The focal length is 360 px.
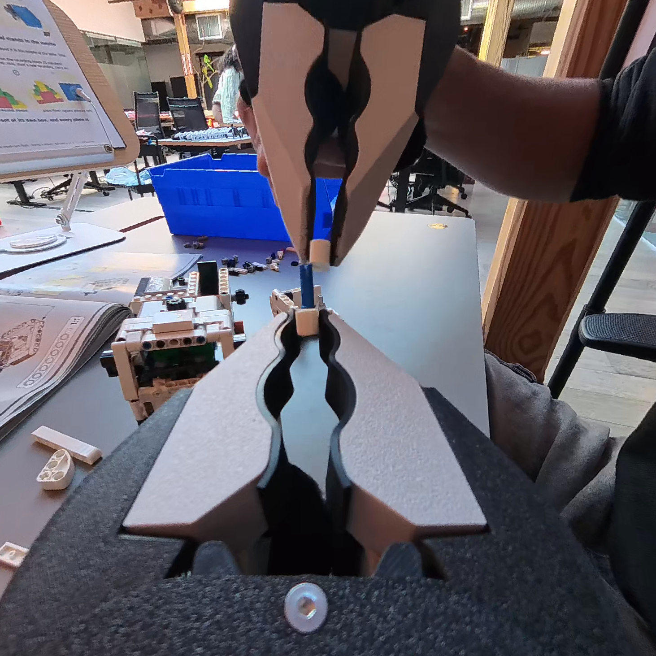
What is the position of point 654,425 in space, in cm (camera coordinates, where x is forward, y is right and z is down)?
(30.2, 26.5, 8.2)

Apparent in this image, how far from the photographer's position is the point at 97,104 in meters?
0.550

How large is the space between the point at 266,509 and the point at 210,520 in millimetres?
11

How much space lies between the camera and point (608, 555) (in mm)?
292

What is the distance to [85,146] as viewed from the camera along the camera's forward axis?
19.77 inches

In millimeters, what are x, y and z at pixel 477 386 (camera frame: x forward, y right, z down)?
(283, 115, 47)

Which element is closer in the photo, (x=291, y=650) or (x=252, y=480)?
(x=291, y=650)

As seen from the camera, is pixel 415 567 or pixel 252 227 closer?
pixel 415 567

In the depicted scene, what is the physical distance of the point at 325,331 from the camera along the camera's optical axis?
4.98 inches

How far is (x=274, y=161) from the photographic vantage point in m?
0.142

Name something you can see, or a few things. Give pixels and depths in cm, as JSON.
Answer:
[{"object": "part-built white model", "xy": [175, 341], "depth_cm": 22.3}, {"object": "small white beam", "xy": [307, 321], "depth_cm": 12.8}, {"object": "blue bin", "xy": [227, 197], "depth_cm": 56.5}, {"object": "blue axle", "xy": [306, 287], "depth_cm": 13.3}, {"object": "page stand", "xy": [94, 75], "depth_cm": 55.9}]

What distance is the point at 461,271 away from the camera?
487 mm

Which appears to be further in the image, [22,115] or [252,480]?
[22,115]

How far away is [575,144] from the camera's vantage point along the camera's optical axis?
317 mm

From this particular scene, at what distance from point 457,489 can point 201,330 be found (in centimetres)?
19.5

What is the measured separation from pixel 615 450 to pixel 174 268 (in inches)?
22.29

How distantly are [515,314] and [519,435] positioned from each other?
0.596 metres

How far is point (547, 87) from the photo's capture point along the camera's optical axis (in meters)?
0.306
